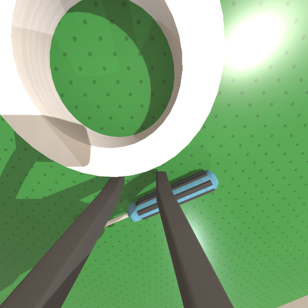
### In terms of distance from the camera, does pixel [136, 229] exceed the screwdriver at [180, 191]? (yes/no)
Yes

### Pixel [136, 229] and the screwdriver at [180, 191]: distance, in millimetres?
About 69 mm

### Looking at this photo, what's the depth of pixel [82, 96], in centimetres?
About 9 cm

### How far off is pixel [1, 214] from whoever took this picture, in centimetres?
About 13 cm

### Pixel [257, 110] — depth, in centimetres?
About 10 cm

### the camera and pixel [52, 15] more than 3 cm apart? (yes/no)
Yes

